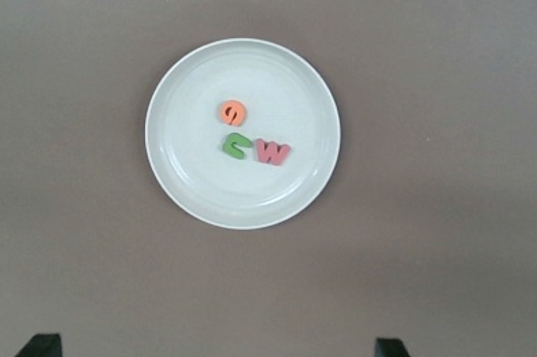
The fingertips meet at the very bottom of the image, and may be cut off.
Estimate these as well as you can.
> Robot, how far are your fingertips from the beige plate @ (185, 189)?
0.411 m
